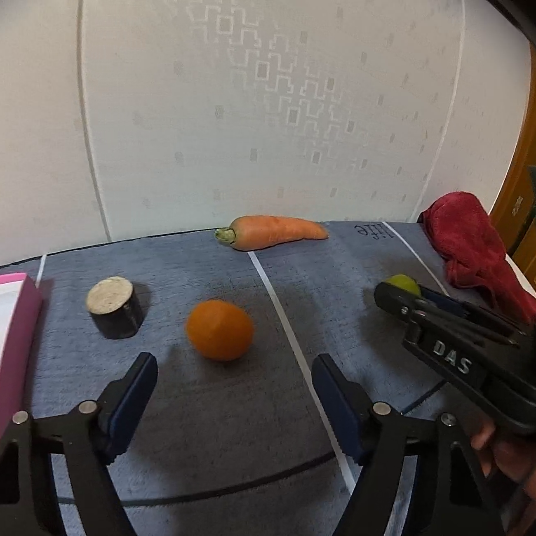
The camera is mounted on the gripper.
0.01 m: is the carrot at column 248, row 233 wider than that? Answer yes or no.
Yes

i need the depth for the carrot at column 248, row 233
Roughly 0.201 m

